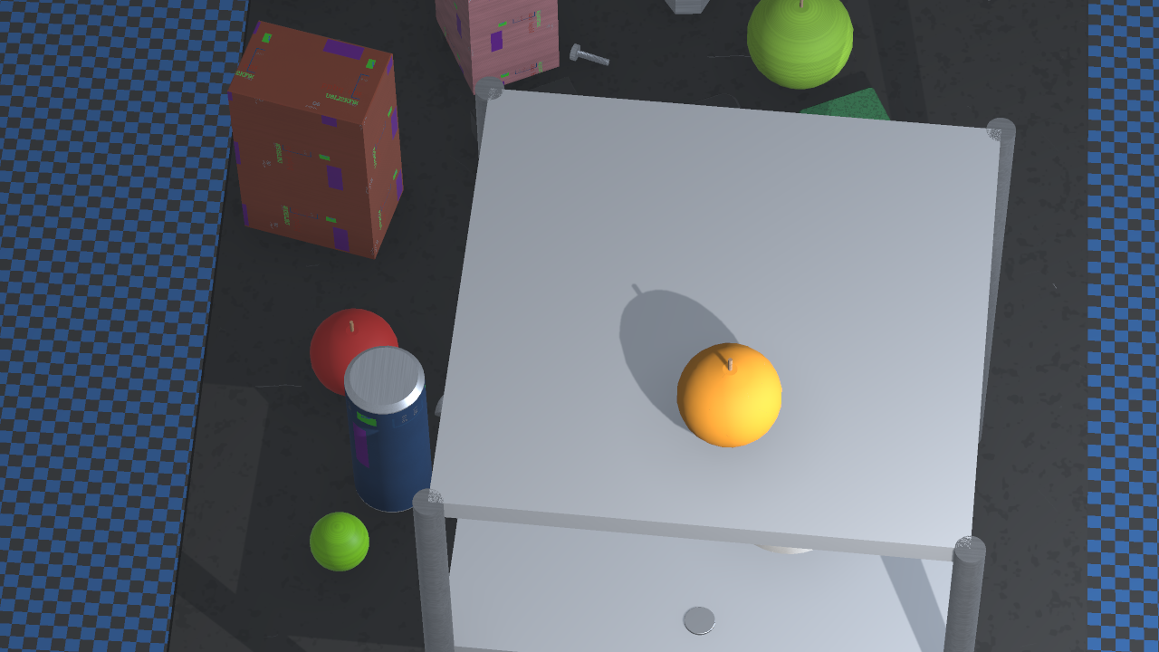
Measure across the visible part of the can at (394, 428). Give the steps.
Physical size ≈ 5.1 cm
Opposite edges: (349, 432), (427, 426)
Size in the image = √((427 − 349)² + (432 − 426)²) = 78 px
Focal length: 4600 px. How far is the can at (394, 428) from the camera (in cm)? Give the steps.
Distance = focal length × physical size / size in the image = 4600 × 5.1 / 78 = 300.8 cm
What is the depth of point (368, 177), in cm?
314.7
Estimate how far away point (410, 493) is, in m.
3.098
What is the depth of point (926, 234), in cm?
280.0
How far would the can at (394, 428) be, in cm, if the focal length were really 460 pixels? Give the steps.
Distance = focal length × physical size / size in the image = 460 × 5.1 / 78 = 30.1 cm
